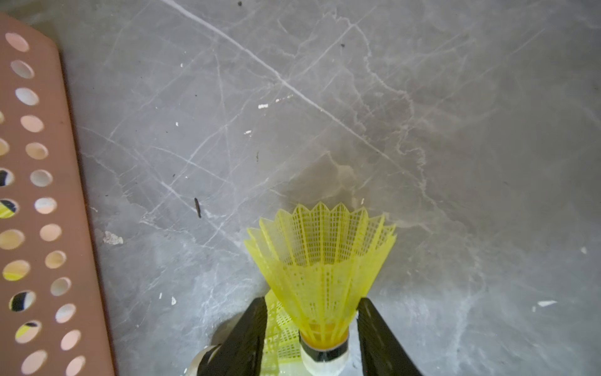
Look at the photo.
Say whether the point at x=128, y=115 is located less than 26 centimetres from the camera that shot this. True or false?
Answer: true
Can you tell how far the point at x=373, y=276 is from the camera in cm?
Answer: 11.9
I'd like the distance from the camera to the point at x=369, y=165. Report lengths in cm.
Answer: 12.3
